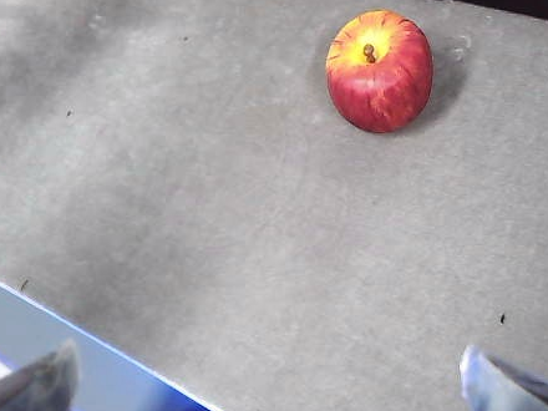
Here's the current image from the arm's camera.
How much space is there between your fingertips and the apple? around 26.4 centimeters
